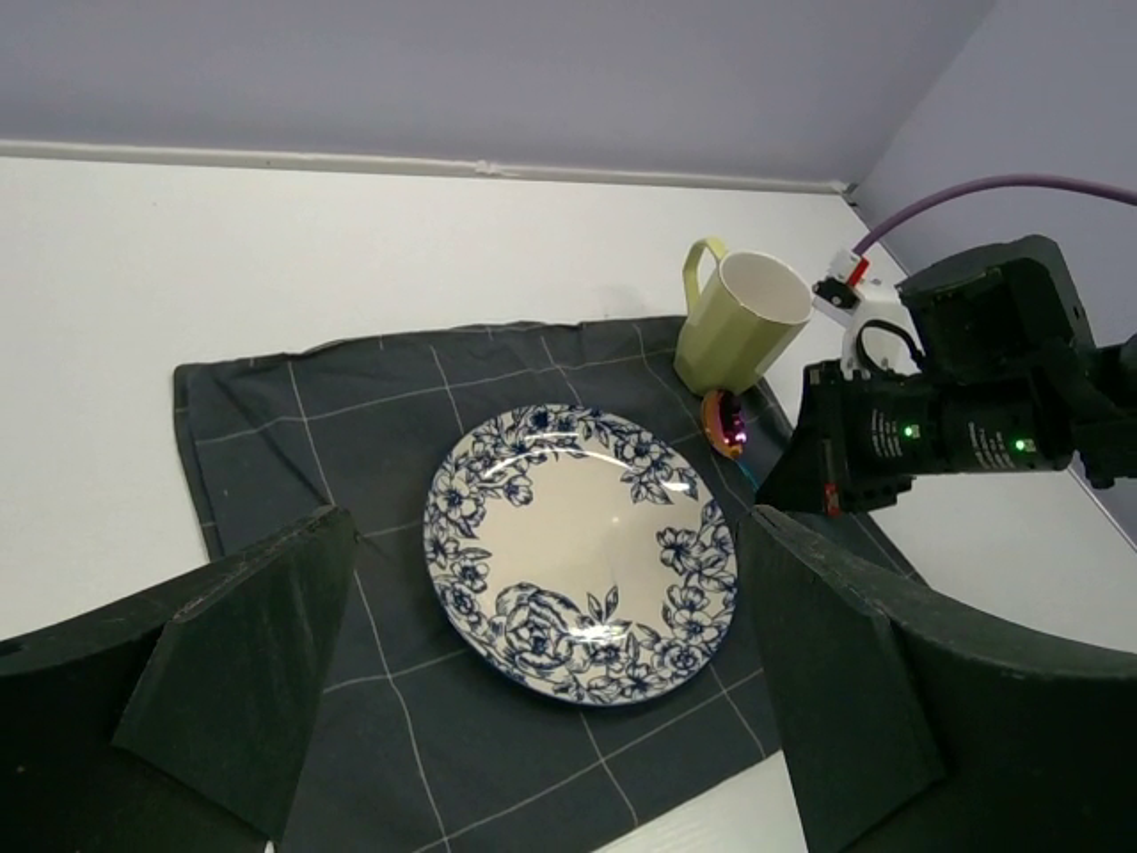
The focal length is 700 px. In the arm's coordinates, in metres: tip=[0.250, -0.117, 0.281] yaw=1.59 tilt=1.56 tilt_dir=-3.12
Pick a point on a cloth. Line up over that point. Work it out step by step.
Cloth: at (436, 756)
Spot straight below the gripper: (402, 784)
Gap right in the image ≈ 0.015 m
Gap up in the image ≈ 0.015 m
Image right, in the arm's axes = (cos(yaw), sin(yaw)) = (cos(1.59), sin(1.59)) = (-0.019, 1.000)
Image up, in the arm's axes = (-sin(yaw), cos(yaw)) = (-1.000, -0.019)
Move = gap right × image right + gap up × image up = 0.015 × (-0.019, 1.000) + 0.015 × (-1.000, -0.019) = (-0.015, 0.015) m
New position = tip + move = (0.250, -0.117) + (-0.015, 0.015) = (0.235, -0.102) m
Distance to move = √((-0.015)² + 0.015²) = 0.021 m
Lined up already (within 0.02 m)? 0.021 ≥ 0.02, so no
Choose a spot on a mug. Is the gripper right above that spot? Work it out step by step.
Mug: at (743, 338)
Spot straight below the gripper: (402, 784)
Gap right in the image ≈ 0.201 m
Gap up in the image ≈ 0.306 m
Image right, in the arm's axes = (cos(yaw), sin(yaw)) = (cos(1.59), sin(1.59)) = (-0.019, 1.000)
Image up, in the arm's axes = (-sin(yaw), cos(yaw)) = (-1.000, -0.019)
Move = gap right × image right + gap up × image up = 0.201 × (-0.019, 1.000) + 0.306 × (-1.000, -0.019) = (-0.310, 0.195) m
New position = tip + move = (0.250, -0.117) + (-0.310, 0.195) = (-0.060, 0.078) m
Distance to move = √((-0.310)² + 0.195²) = 0.366 m
Lined up (within 0.02 m)? 0.366 ≥ 0.02, so no
